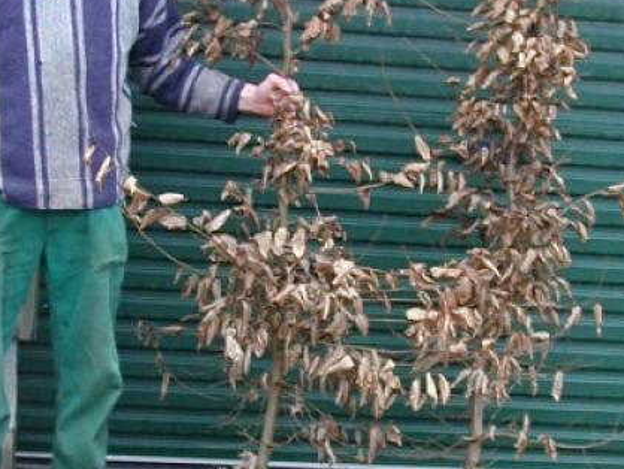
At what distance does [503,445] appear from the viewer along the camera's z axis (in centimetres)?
594

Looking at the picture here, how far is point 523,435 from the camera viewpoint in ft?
16.7

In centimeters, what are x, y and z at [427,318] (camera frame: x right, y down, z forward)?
(34, 25, 476)

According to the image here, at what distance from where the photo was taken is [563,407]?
5977mm

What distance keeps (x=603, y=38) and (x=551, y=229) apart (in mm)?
1157

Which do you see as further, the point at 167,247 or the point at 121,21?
the point at 167,247

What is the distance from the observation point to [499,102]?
5.02 meters

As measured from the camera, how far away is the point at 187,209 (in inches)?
222

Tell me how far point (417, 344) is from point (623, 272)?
4.50ft

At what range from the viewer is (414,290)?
206 inches

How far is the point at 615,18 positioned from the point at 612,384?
53.4 inches

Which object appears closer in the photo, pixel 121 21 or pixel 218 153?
pixel 121 21

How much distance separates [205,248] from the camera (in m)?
4.87

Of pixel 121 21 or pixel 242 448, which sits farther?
pixel 242 448

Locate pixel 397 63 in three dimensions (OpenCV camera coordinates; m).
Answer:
(0.31, -0.62, 5.72)

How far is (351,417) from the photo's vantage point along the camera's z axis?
5.49 meters

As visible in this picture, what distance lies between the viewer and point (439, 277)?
4853mm

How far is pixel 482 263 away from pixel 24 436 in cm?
184

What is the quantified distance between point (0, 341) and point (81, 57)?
0.88 m

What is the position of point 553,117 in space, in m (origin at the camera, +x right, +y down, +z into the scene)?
(0.75, -0.37, 4.98)

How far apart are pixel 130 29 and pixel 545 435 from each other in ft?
7.04
